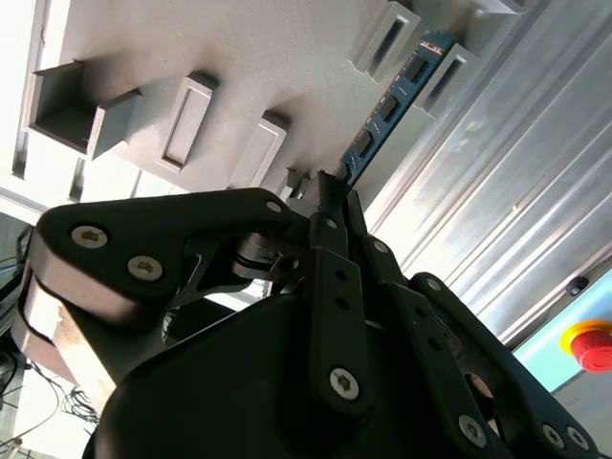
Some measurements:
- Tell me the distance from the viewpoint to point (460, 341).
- 107 mm
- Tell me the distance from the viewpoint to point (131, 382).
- 58 mm
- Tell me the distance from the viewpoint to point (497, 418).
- 92 mm
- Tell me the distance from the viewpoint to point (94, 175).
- 263 mm
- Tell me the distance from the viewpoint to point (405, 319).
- 90 mm
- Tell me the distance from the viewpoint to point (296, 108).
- 226 mm
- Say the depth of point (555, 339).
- 280 mm
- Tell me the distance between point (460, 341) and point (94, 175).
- 256 mm
